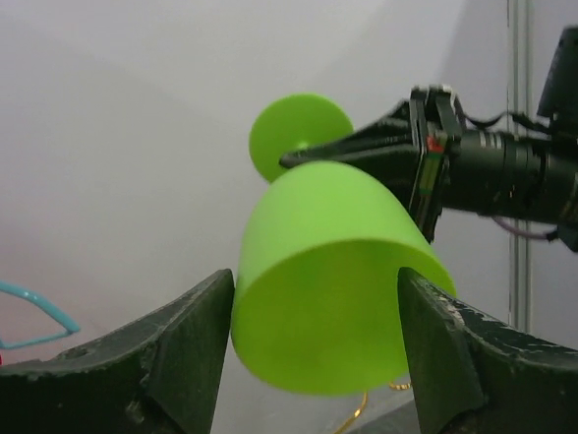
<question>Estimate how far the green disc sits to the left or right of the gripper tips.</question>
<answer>Approximately 0.9cm to the left.</answer>
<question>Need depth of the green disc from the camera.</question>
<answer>Roughly 25.4cm.</answer>
